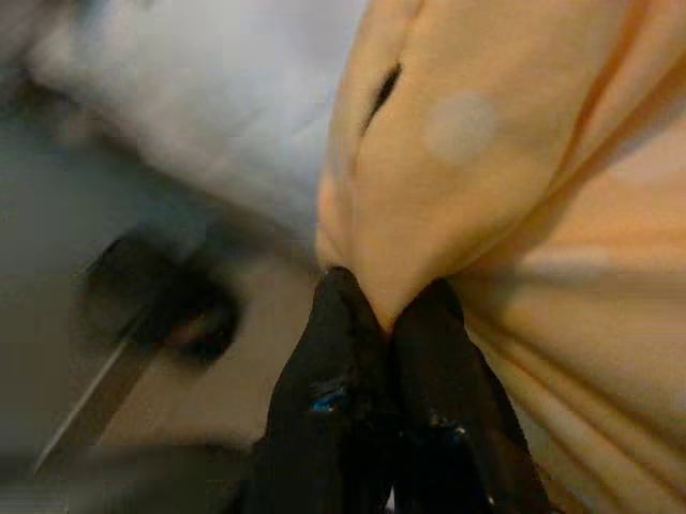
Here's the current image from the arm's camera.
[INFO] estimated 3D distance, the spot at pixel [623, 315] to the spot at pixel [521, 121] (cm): 4
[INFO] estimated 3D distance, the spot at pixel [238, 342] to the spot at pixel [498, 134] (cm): 100
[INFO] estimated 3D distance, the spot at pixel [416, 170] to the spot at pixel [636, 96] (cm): 4
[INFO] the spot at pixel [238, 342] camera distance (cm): 101
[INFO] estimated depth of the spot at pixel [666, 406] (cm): 7
